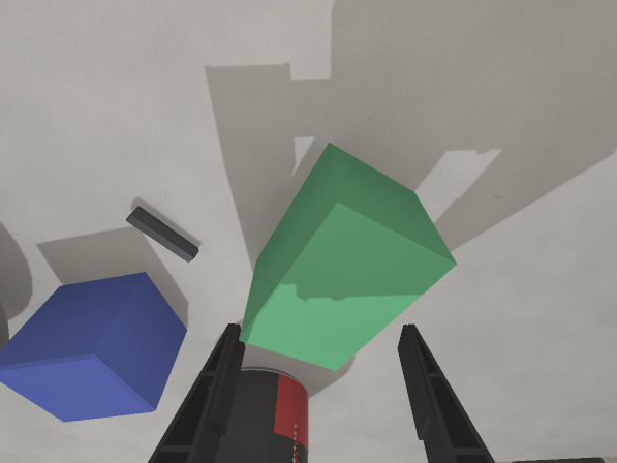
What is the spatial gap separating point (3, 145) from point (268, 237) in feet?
0.34

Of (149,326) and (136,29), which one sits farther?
(149,326)

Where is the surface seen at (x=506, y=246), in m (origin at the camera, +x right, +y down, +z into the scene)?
(0.096, 0.007, 0.142)

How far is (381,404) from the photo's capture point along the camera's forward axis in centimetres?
23.4

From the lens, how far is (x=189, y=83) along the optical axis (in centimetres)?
10.3

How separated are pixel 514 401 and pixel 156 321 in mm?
267

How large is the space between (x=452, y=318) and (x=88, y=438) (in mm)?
323

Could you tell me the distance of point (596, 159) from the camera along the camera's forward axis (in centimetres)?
11.7

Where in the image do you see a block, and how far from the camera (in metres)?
(341, 264), 0.088 metres

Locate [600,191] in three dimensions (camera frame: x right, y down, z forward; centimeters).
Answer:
(12.5, -1.7, 12.5)

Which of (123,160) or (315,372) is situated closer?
(123,160)

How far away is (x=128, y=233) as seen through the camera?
140 millimetres

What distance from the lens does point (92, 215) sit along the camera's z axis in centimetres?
13.4

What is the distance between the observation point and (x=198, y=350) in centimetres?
19.3

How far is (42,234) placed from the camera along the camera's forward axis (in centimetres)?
14.0

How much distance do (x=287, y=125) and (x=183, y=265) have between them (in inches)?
3.42

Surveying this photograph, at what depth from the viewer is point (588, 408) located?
23.9cm
